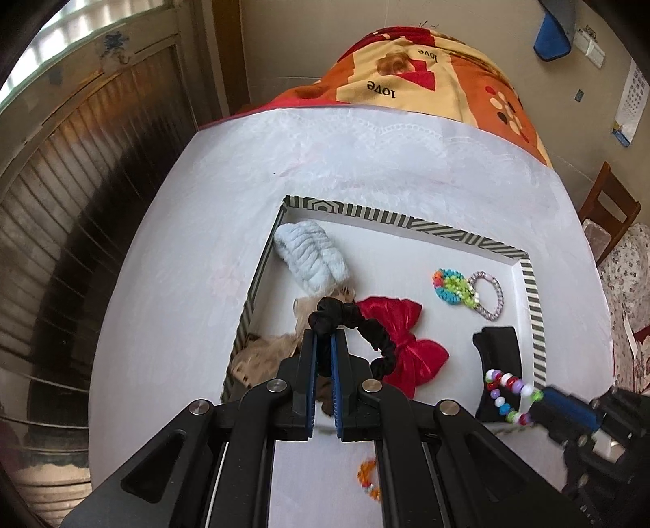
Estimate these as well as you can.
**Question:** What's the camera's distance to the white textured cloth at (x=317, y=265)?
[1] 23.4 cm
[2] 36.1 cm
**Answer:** [1]

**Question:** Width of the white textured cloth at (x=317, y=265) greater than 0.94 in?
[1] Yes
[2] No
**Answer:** [1]

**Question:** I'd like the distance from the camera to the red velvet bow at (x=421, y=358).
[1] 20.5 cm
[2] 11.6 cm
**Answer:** [1]

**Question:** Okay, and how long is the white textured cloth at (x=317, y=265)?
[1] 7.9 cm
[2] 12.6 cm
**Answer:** [1]

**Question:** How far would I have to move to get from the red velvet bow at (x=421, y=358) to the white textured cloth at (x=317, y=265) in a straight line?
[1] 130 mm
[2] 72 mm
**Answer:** [1]

